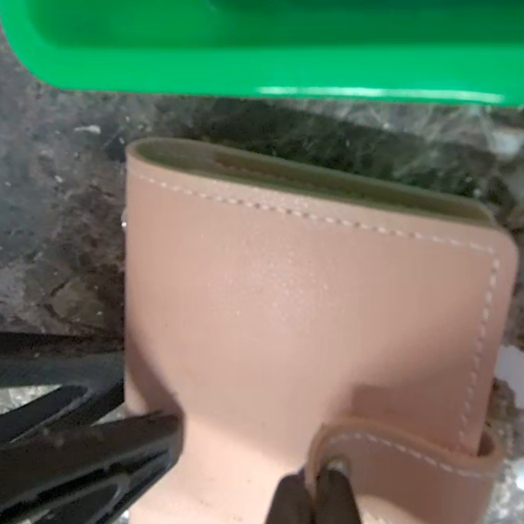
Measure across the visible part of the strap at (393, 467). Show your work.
True size ≈ 3.3 cm
Opposite edges: (313, 441), (489, 500)
Size in the image = √((489 - 313)² + (500 - 441)²) = 186 px
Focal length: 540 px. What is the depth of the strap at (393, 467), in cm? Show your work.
Depth = focal length · true size / size in the image = 540 · 3.3 / 186 = 9.6 cm
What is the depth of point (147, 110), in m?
0.12
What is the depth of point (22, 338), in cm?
11.7
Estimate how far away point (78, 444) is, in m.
0.10
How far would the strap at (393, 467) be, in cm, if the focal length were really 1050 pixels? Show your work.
Depth = focal length · true size / size in the image = 1050 · 3.3 / 186 = 18.6 cm
